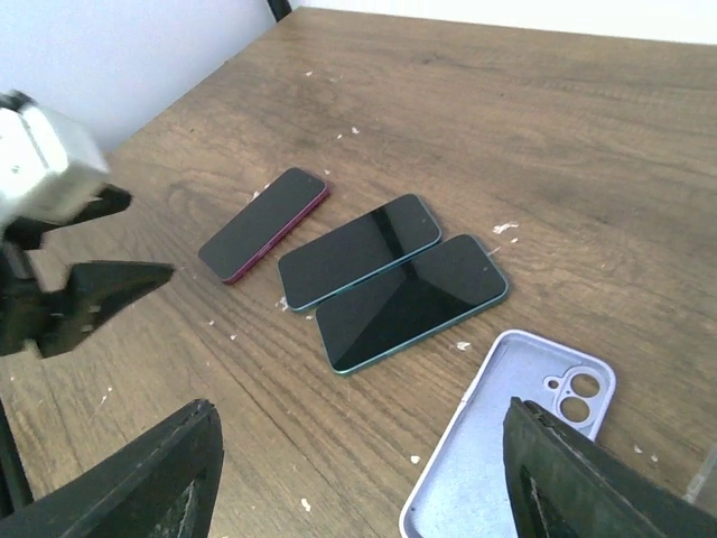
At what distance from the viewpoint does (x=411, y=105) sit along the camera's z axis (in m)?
0.511

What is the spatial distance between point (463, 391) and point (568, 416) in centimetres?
6.6

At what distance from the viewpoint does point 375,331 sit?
33.7 cm

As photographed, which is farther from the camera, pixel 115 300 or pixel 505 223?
pixel 505 223

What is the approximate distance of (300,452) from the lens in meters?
0.307

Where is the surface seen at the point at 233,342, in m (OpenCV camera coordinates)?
(-0.108, 0.065, 0.385)

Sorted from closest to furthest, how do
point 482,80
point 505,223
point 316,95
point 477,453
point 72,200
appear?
1. point 72,200
2. point 477,453
3. point 505,223
4. point 482,80
5. point 316,95

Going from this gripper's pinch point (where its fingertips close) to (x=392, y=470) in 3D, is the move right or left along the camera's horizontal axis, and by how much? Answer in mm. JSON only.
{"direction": "right", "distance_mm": 22}

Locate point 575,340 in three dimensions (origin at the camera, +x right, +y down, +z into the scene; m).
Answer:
(0.148, 0.048, 0.293)

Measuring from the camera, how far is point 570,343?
0.962 feet

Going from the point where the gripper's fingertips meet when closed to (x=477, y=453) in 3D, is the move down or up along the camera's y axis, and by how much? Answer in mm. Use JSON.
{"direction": "down", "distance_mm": 80}

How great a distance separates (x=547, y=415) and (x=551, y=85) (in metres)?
0.463

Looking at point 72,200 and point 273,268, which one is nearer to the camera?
point 72,200

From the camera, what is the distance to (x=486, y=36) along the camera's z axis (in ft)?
1.807

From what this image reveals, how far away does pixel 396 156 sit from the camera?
46.6 cm

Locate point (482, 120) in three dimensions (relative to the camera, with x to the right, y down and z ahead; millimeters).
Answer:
(132, -156, 456)

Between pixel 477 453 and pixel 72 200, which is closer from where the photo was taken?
pixel 72 200

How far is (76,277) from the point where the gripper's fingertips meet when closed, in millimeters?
208

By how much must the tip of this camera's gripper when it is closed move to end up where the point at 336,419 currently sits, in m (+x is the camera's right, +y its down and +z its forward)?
(-0.016, 0.074, 0.218)

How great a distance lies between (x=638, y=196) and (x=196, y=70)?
749mm

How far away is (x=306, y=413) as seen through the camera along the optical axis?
0.324 m

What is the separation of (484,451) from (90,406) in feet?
1.133

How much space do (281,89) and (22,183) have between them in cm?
49.9

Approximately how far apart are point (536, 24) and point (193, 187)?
46.8 centimetres

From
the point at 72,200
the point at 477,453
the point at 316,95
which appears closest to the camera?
the point at 72,200

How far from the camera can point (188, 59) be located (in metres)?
0.777

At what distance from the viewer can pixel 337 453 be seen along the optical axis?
0.299 meters
